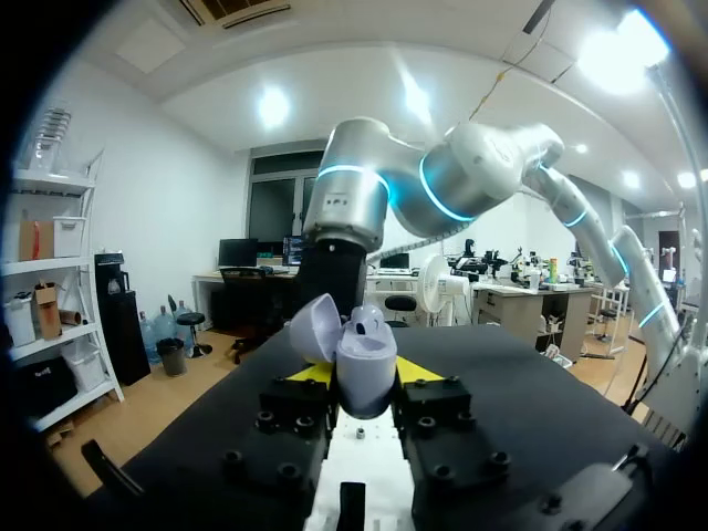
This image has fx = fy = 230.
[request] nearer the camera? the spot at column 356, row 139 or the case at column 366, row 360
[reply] case at column 366, row 360
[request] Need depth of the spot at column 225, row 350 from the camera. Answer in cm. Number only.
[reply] 194.9
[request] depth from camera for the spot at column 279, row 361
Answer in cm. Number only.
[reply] 44.1
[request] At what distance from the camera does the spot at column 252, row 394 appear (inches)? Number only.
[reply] 12.1
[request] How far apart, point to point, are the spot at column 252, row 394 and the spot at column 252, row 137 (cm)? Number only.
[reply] 314.4
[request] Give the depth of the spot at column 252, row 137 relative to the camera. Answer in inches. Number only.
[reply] 95.6
